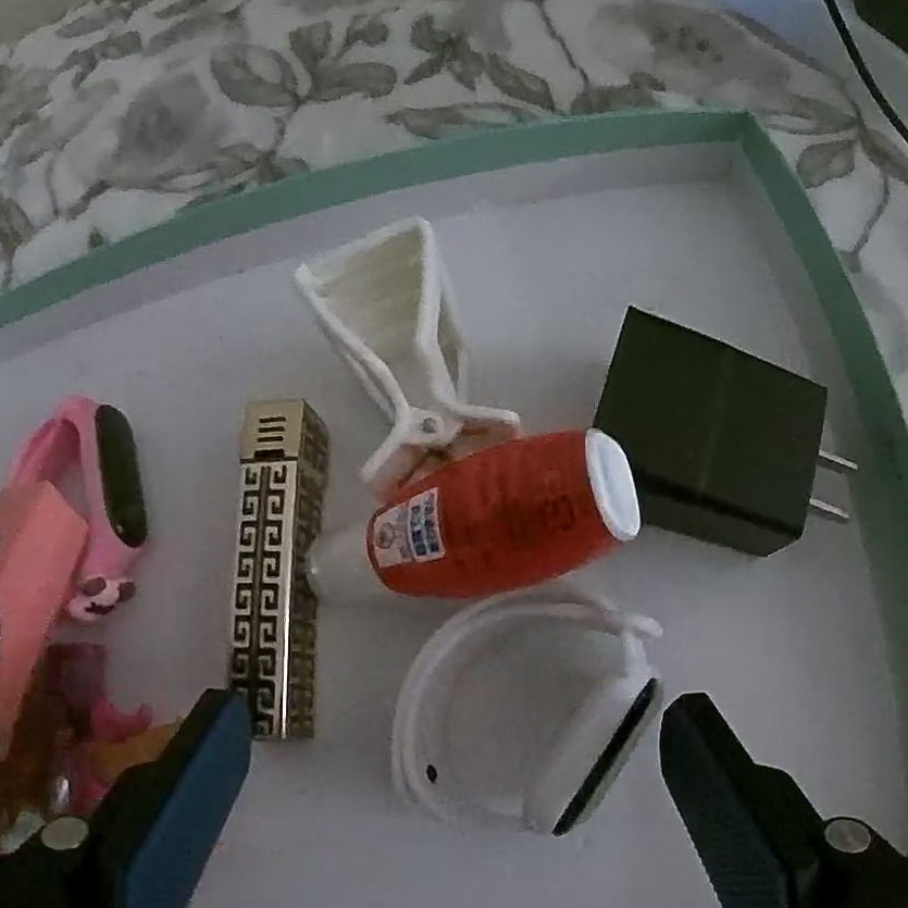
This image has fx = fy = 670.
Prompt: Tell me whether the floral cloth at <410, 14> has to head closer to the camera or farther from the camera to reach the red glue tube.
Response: closer

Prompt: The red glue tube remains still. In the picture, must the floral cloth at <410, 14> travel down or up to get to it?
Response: down

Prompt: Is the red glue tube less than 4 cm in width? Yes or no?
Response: yes

